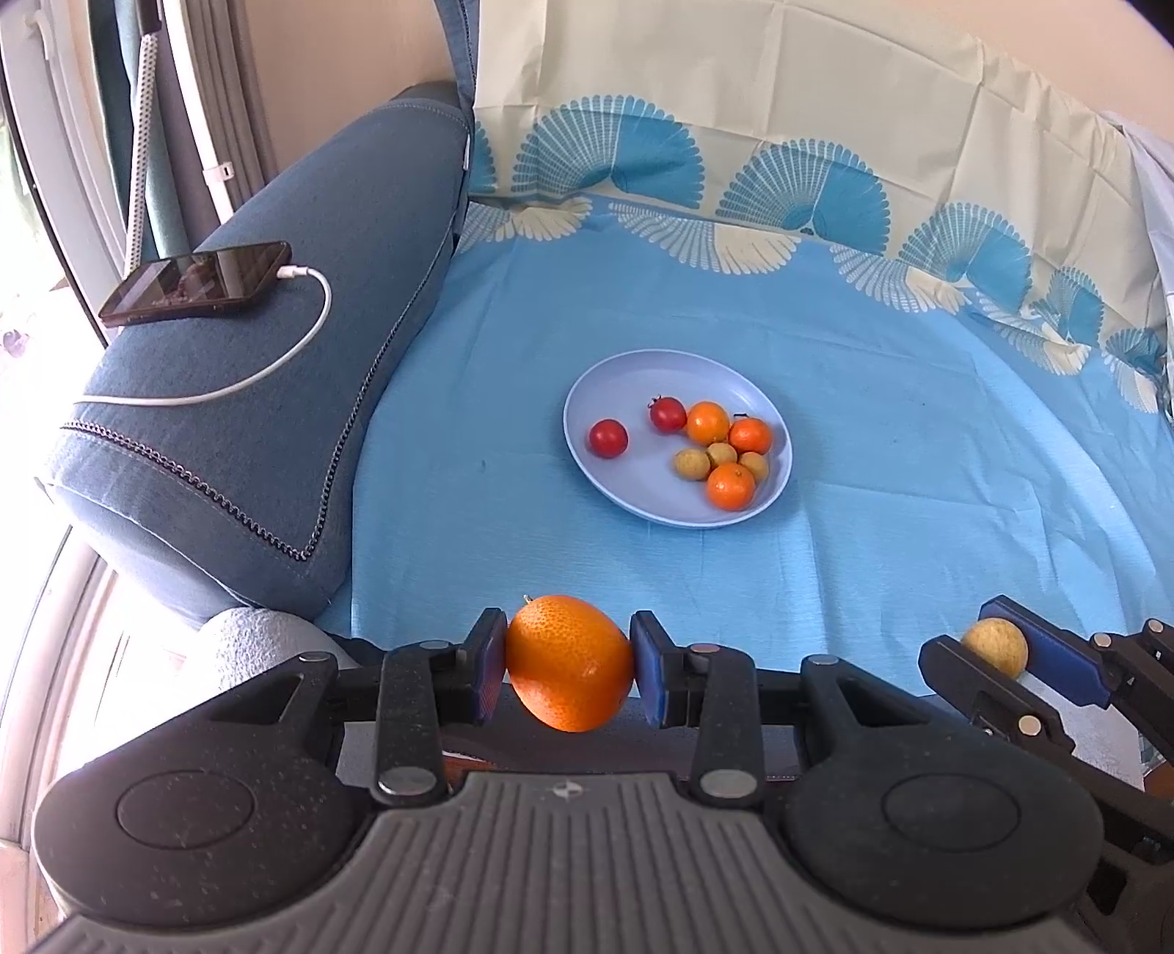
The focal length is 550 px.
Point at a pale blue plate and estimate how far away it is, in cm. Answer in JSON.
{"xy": [642, 481], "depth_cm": 43.1}
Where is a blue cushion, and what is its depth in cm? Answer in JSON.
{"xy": [221, 505], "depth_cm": 26.4}
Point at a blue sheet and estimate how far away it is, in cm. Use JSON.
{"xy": [955, 475], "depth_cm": 46.3}
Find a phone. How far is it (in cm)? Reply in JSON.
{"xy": [202, 282], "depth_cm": 30.1}
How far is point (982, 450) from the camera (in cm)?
48.7
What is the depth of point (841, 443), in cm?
47.6
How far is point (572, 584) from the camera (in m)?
0.38
